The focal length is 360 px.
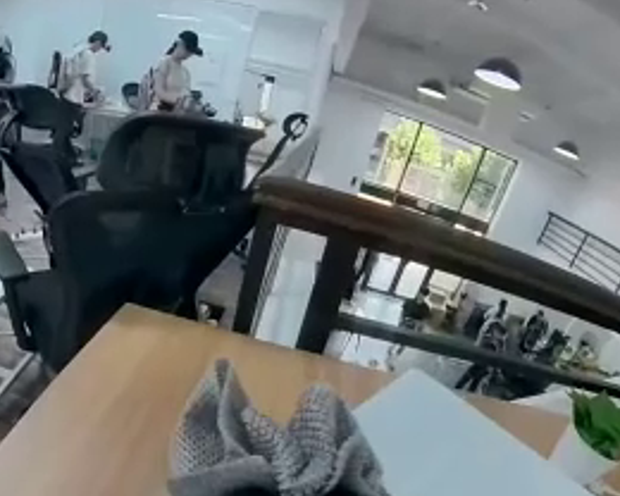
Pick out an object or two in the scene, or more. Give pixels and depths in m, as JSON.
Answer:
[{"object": "grey cloth", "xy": [277, 442], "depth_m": 0.091}]

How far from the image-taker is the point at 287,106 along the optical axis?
556.1 cm

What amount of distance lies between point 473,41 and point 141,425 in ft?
22.294

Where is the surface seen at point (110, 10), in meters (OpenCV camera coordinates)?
(-2.861, -3.617, 4.681)

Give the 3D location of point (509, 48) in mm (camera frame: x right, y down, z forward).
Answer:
(3096, -3260, 5194)

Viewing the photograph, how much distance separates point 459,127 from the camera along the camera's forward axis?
6.793 meters

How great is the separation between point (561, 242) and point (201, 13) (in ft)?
26.089

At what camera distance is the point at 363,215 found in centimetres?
66.0

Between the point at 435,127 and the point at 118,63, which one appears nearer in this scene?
the point at 118,63

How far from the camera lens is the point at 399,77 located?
6598 mm

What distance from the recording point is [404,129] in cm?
705.2

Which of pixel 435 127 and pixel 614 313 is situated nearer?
pixel 614 313

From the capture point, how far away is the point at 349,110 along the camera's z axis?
7.096m

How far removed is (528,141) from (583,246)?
7.992 ft

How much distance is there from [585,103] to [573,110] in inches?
11.03

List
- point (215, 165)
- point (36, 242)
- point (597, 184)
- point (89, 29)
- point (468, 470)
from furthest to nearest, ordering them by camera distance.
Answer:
point (597, 184)
point (89, 29)
point (36, 242)
point (215, 165)
point (468, 470)

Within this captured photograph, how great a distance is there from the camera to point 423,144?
711.0 centimetres

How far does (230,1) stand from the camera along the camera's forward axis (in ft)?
15.194
